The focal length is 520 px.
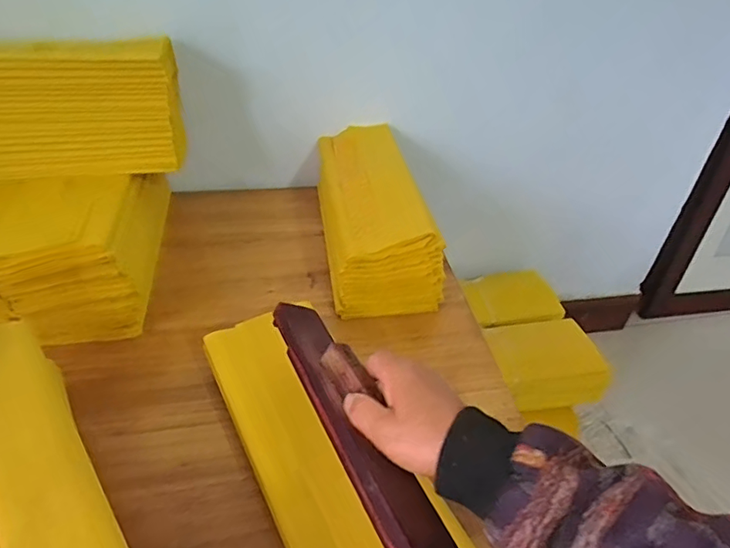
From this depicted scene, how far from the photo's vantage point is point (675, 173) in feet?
3.442

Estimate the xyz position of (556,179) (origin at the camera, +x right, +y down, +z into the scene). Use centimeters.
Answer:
(45.1, -22.2, 123.0)

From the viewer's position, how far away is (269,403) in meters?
0.491

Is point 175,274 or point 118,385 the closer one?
point 118,385

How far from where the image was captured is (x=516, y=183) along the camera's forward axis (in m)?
1.296

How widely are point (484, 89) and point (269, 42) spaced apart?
2.169 ft

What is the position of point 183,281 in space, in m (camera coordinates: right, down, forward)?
(-0.237, 0.010, 0.683)

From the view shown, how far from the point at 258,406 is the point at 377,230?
25.8cm

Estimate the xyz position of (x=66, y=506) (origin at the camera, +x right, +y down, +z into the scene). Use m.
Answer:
(-0.188, 0.146, 0.330)

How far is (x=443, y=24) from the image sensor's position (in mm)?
1283

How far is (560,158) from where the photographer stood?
1.205 m

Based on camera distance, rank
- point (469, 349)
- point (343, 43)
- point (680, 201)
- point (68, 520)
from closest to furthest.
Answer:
point (68, 520) < point (469, 349) < point (680, 201) < point (343, 43)

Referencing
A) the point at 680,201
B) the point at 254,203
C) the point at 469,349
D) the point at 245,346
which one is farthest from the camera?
the point at 680,201

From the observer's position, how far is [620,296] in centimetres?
125.1

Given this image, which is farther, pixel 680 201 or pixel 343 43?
pixel 343 43

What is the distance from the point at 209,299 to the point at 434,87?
96.4cm

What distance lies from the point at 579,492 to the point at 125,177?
1.975 feet

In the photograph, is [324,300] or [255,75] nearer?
[324,300]

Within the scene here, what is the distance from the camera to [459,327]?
2.113 ft

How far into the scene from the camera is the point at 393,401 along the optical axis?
368 mm

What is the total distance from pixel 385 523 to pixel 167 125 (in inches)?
20.70

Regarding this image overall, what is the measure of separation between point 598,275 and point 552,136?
0.348 metres

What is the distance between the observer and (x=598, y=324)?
4.283 ft
